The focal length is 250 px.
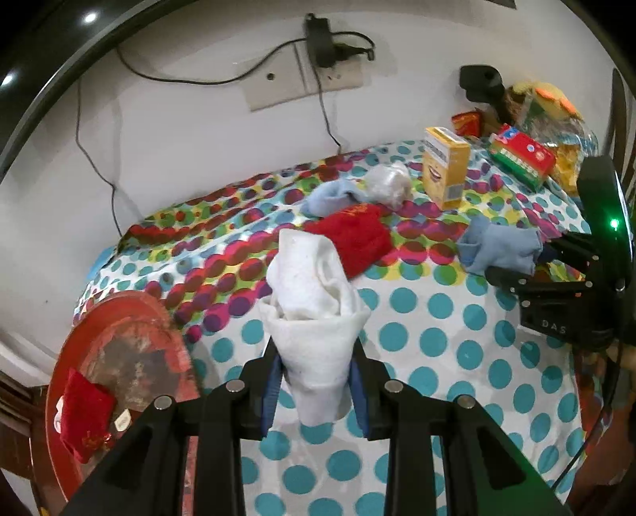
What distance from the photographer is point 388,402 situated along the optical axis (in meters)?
0.069

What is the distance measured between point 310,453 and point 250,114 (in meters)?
0.391

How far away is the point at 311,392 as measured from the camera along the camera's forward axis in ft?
0.318

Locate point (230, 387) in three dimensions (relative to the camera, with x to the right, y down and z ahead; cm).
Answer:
(-2.9, 3.9, 7.4)

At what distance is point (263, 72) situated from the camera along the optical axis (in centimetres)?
23.6

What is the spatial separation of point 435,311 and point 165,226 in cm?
38.6

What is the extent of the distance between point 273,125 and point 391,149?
19.1cm

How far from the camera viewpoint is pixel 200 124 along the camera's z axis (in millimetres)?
272

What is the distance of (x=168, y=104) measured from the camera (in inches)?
9.09

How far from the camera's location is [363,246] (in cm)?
21.3

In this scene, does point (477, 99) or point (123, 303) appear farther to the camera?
point (477, 99)

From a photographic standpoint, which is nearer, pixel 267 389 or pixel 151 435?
pixel 151 435

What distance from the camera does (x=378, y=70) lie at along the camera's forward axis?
26.3cm

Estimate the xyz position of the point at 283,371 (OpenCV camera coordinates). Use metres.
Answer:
(-0.014, 0.045, 0.105)

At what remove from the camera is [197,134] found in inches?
11.10

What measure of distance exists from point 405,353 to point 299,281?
0.396ft

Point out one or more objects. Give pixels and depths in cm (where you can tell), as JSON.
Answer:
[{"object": "dotted tablecloth", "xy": [437, 357], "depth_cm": 16.4}, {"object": "round red tray", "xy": [119, 337], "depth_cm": 23.6}, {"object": "small red sock", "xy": [85, 416]}, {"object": "rolled white sock", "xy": [313, 293], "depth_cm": 9.8}]

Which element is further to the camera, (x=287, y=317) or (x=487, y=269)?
(x=487, y=269)
